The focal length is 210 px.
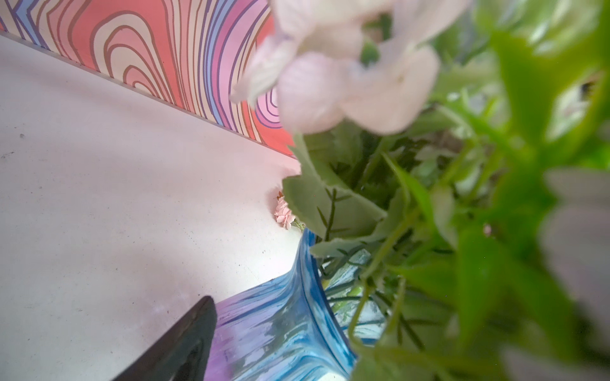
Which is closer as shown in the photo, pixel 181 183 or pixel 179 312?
pixel 179 312

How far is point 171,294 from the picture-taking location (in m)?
0.244

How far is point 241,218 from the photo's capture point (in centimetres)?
38.3

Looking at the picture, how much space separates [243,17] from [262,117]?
21.3 cm

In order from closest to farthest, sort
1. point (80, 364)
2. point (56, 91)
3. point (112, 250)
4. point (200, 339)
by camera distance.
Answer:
point (200, 339)
point (80, 364)
point (112, 250)
point (56, 91)

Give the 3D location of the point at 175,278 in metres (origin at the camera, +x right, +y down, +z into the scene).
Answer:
(-0.159, 0.104, 0.257)

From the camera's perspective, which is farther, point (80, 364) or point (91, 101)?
point (91, 101)

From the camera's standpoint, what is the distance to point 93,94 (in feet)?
1.076

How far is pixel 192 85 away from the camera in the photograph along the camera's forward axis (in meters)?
0.458

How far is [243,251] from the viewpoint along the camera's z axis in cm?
34.6

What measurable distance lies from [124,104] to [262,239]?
316 mm

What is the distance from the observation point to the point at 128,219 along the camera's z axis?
0.260 metres

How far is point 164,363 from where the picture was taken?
2.39 inches

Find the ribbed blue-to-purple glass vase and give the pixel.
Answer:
(280, 329)

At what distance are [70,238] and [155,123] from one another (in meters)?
0.229

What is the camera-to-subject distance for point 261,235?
0.393 m

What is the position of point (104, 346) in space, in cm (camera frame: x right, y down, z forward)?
(-17.9, 13.2, 18.8)

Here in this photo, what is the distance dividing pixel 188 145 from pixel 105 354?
306 mm
